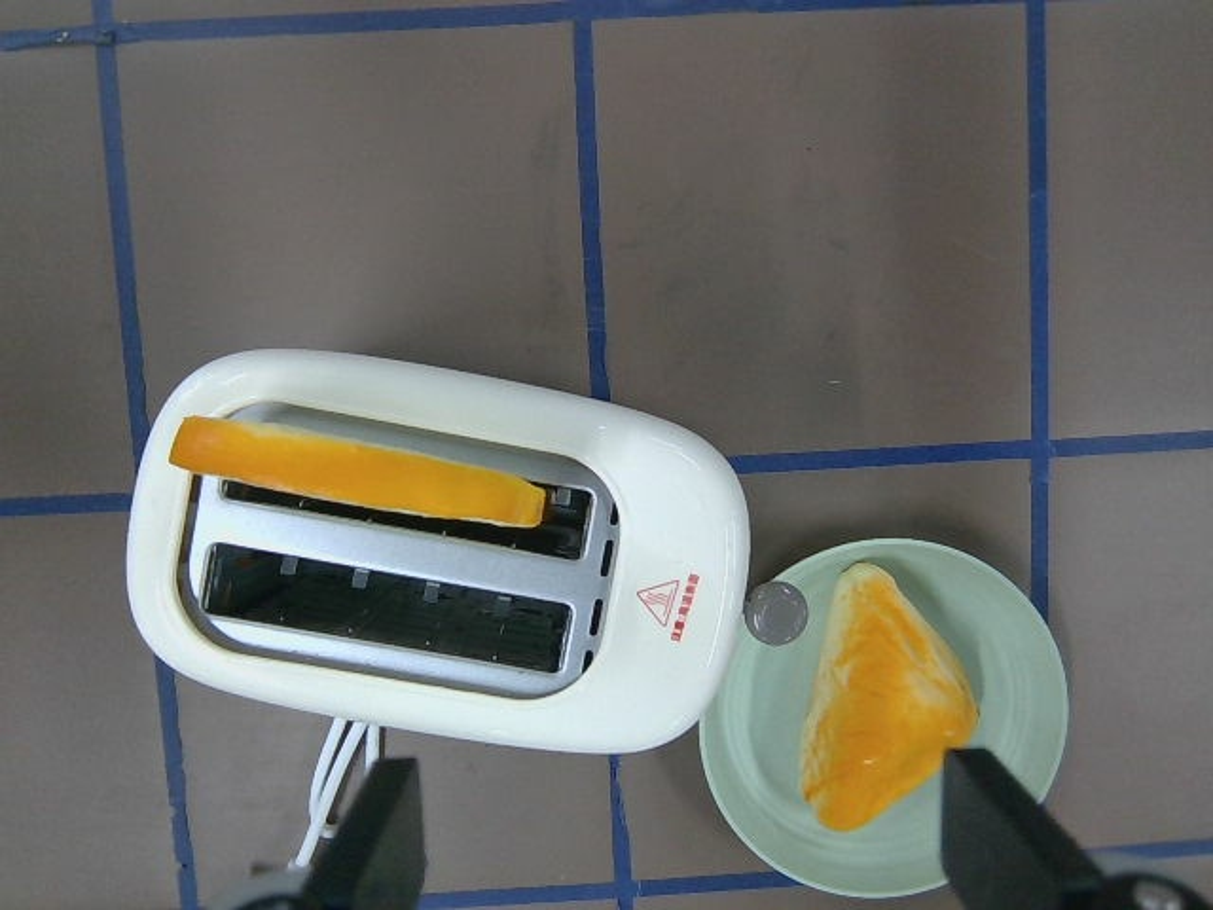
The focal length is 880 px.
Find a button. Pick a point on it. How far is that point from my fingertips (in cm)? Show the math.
Where the fingertips would meet: pixel (675, 772), depth ≈ 16.0 cm
Button: pixel (774, 617), depth ≈ 33.5 cm
Ahead = object depth - fingertip depth = 33.5 - 16.0 = 17.5 cm
Right of the fingertips ≈ 5.0 cm
Down from the fingertips ≈ 0.4 cm
Total distance = sqrt(ahead^2 + right^2 + down^2) = sqrt(17.5^2 + 5.0^2 + 0.4^2) = 18.2 cm
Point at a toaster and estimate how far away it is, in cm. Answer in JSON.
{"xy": [664, 495], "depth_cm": 31.3}
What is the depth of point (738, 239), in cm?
46.5
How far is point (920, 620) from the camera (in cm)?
45.7
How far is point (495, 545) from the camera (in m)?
0.317
